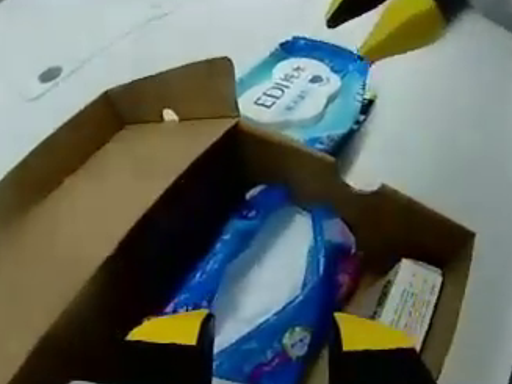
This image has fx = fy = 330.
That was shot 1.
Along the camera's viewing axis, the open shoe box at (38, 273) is 152 millimetres out.
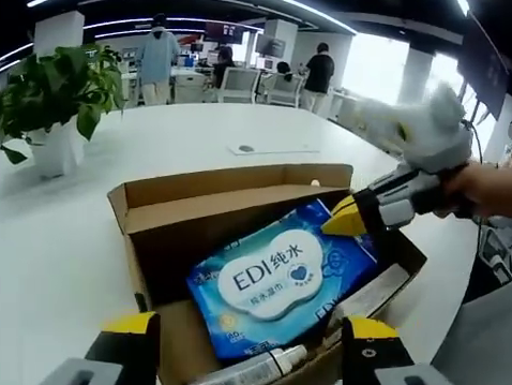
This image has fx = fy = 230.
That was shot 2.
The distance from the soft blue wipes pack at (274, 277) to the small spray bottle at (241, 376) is 95 millimetres.
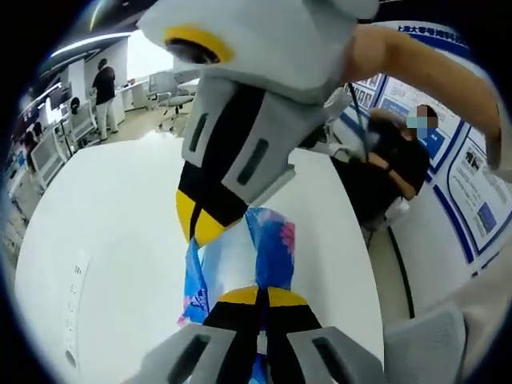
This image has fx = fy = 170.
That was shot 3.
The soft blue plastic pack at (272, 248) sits 129 millimetres from the camera.
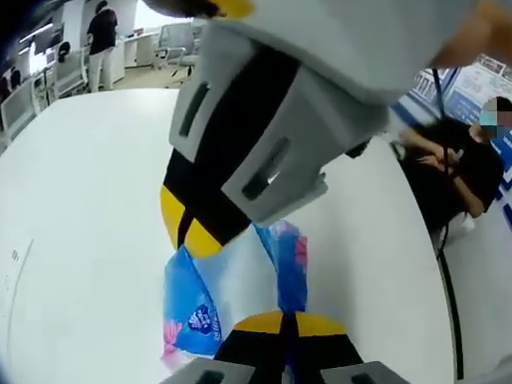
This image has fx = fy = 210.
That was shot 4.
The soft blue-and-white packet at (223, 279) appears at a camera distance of 173 millimetres.
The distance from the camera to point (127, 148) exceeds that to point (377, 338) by 146 millimetres.
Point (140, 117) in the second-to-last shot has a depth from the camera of 2350 millimetres.
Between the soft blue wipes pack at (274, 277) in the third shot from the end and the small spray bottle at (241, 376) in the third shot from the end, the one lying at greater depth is the soft blue wipes pack.
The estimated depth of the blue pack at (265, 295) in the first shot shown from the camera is 166 millimetres.
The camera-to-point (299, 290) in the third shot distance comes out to 238 millimetres.
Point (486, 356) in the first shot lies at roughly 184 millimetres from the camera.
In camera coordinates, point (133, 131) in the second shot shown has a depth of 619 millimetres.
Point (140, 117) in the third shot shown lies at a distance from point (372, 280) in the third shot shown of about 3957 millimetres.
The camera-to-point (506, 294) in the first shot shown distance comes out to 211 millimetres.
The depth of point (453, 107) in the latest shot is 1177 millimetres.
